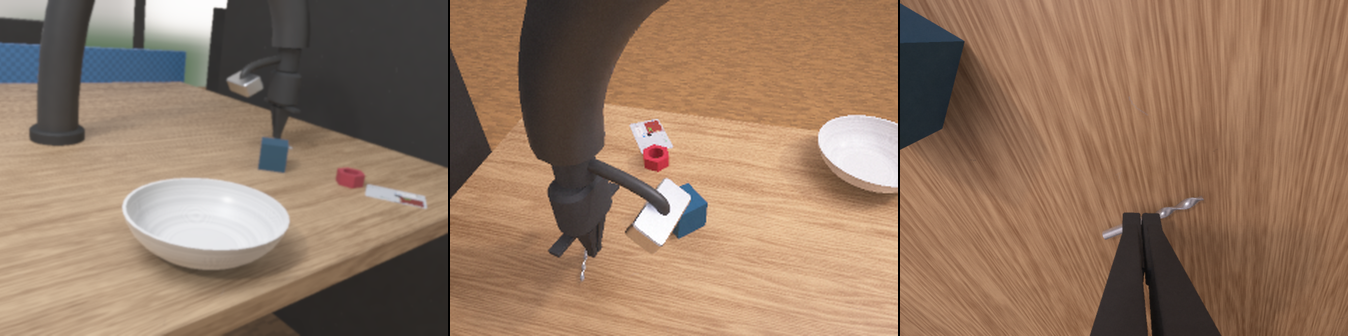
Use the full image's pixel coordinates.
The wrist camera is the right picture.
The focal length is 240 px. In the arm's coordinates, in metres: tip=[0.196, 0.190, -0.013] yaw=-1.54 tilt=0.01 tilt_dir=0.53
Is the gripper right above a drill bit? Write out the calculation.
Drill bit: pixel (1162, 213)
Where the gripper would land: (1138, 197)
Gap right in the picture ≈ 0.014 m
Gap up in the picture ≈ -0.007 m
Picture right, in the arm's axes = (cos(yaw), sin(yaw)) = (cos(-1.54), sin(-1.54)) = (0.031, -1.000)
Picture up, in the arm's axes = (-sin(yaw), cos(yaw)) = (1.000, 0.031)
Move = gap right × picture right + gap up × picture up = 0.014 × (0.031, -1.000) + (-0.007) × (1.000, 0.031) = (-0.007, -0.014) m
Target = tip + move = (0.196, 0.190) + (-0.007, -0.014) = (0.189, 0.176) m
Distance to move = √((-0.007)² + (-0.014)²) = 0.016 m
Lined up (within 0.02 m)? 0.016 < 0.02, so yes
